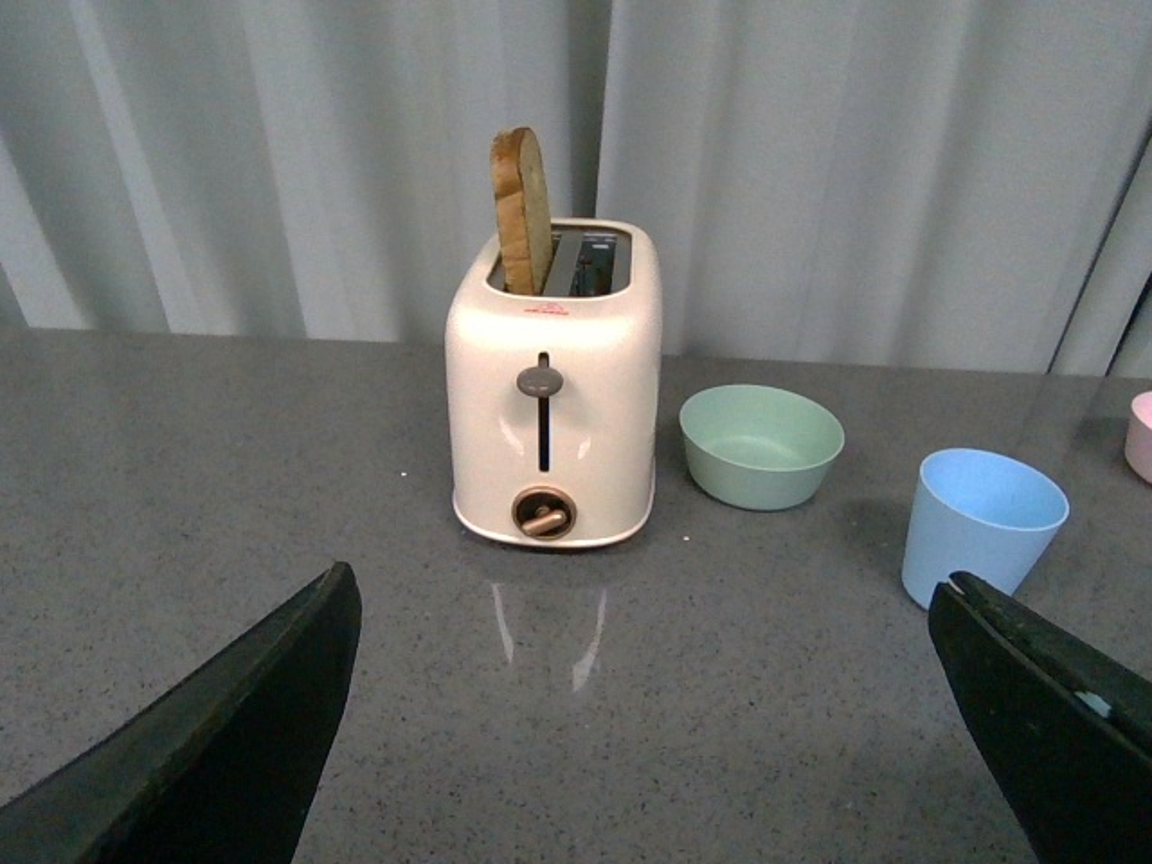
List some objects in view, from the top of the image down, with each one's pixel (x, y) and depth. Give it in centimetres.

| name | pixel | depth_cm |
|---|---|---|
| bread slice | [519, 184] | 42.3 |
| cream toaster | [553, 393] | 38.2 |
| pink cup | [1138, 441] | 57.1 |
| green bowl | [751, 447] | 58.3 |
| blue cup | [989, 515] | 44.6 |

